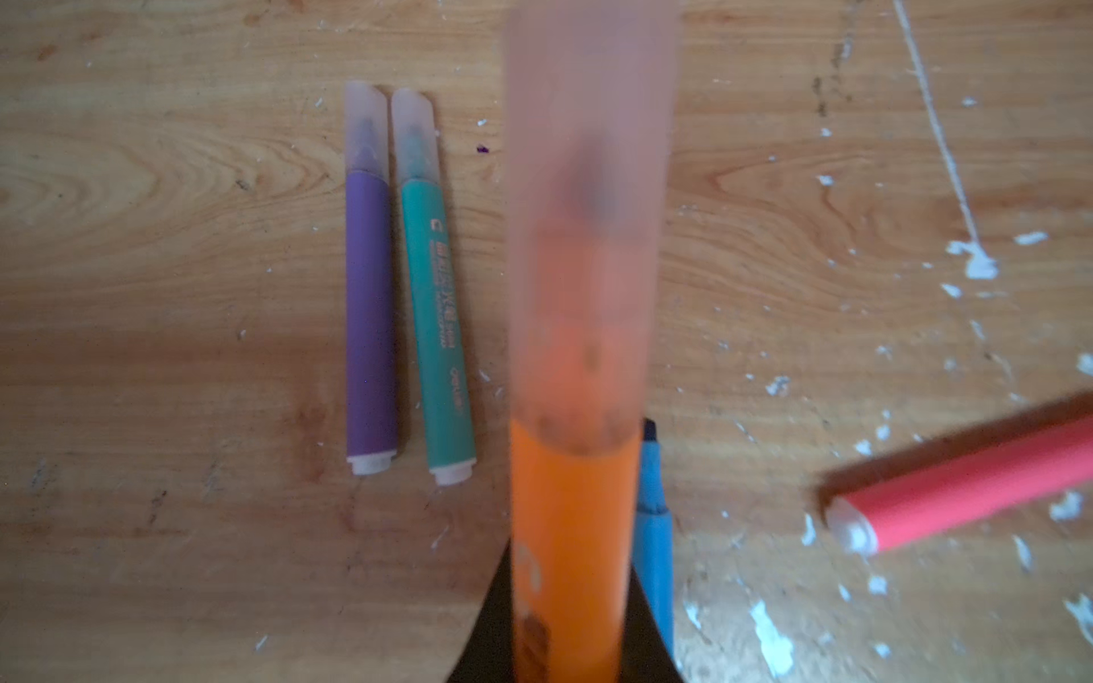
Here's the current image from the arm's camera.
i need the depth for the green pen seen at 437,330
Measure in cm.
~13.1 cm
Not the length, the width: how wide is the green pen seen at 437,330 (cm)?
~1.5 cm
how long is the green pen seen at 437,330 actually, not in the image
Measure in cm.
~14.1 cm
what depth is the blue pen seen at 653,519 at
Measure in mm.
~115 mm
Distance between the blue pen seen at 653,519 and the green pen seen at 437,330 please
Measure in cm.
~8.9 cm
